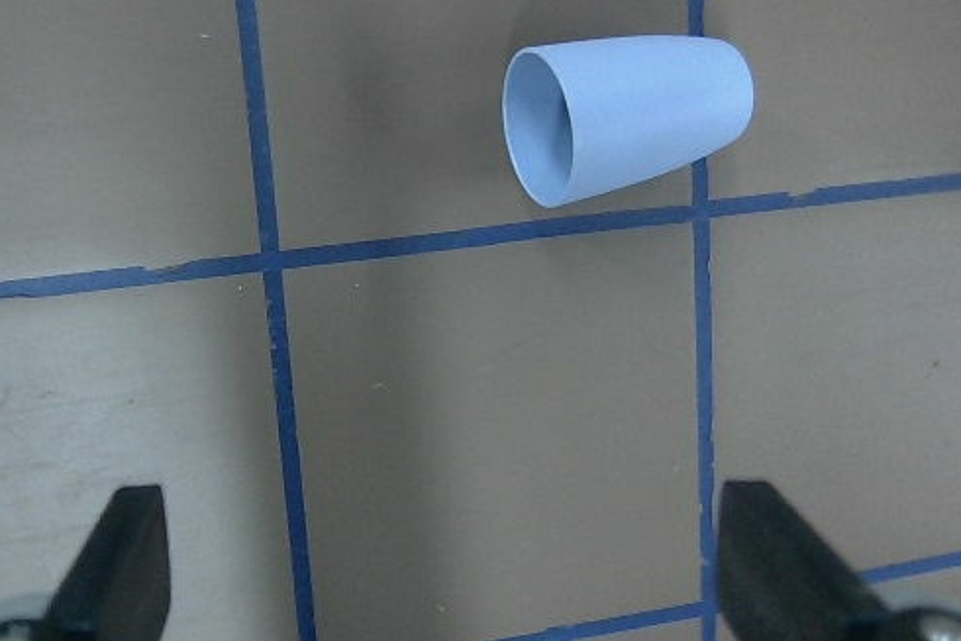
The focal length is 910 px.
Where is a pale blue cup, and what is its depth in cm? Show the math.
Pixel: (605, 116)
Edge pixels: (504, 132), (751, 97)
Size in pixels = √((751 - 504)² + (132 - 97)²) = 249 px
Physical size ≈ 12.1 cm
Distance from the camera = focal length × physical size / size in pixels = 910 × 12.1 / 249 = 44.2 cm
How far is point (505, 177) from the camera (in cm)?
49.5
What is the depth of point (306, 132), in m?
0.46
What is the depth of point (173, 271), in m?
0.45
